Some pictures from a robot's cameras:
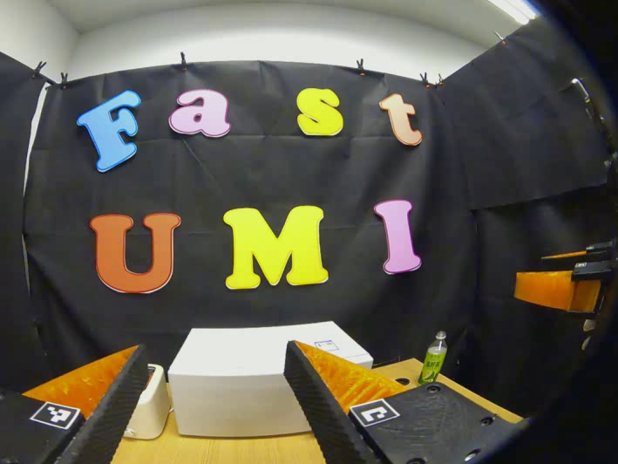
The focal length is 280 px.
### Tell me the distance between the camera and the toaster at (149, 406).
about 38.9 cm

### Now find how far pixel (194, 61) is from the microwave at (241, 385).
about 141.5 cm

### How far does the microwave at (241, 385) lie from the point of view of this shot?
about 43.9 cm

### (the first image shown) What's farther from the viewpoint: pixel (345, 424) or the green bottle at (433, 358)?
the green bottle at (433, 358)

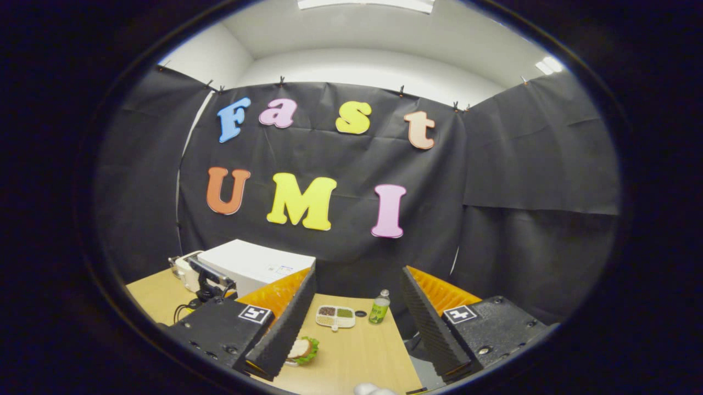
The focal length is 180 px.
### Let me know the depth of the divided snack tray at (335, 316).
about 58.0 cm

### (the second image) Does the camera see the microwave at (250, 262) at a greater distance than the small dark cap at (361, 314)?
nope

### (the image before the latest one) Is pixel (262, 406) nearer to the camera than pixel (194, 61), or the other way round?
pixel (262, 406)

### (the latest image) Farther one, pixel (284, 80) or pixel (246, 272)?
pixel (284, 80)

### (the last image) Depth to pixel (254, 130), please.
about 86.0 cm

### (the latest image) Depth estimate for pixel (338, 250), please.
about 88.7 cm

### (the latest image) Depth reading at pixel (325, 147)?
about 91.1 cm

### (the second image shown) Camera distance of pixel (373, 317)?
about 54.6 cm

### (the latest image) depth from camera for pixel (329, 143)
about 91.1 cm

